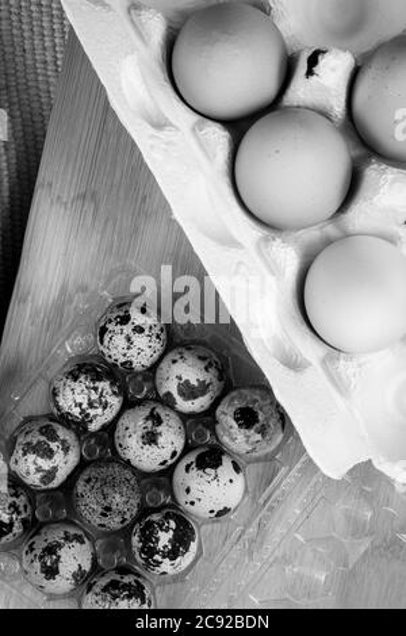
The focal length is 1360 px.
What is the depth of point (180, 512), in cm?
53.3
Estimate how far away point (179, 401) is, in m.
0.532
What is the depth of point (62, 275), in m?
0.559
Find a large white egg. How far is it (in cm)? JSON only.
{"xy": [292, 169], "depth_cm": 44.6}
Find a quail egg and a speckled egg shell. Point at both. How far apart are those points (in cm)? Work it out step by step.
Quail egg: pixel (87, 395), depth ≈ 52.8 cm
Speckled egg shell: pixel (209, 482), depth ≈ 52.1 cm
Gap in the image plane ≈ 5.7 cm
Depth gap = 52.8 − 52.1 = 0.7 cm
Straight-line distance = √(gap in the image plane² + depth gap²) = √(5.7² + 0.7²) = 5.7 cm
